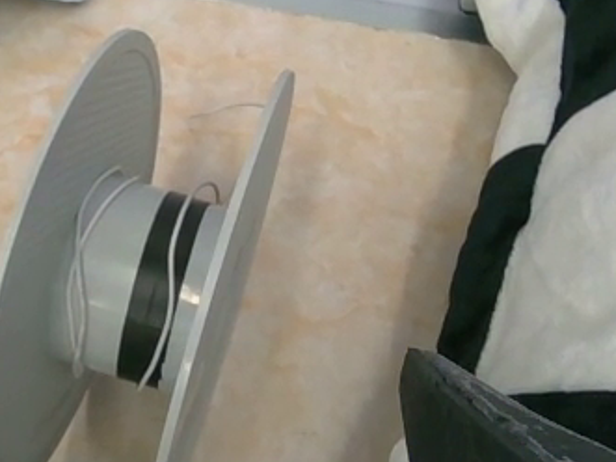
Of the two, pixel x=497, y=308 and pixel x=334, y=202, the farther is pixel x=334, y=202.
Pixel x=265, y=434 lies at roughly 414 mm from the camera.
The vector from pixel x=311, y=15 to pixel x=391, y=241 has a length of 168 mm.
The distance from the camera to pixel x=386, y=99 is 517 mm.
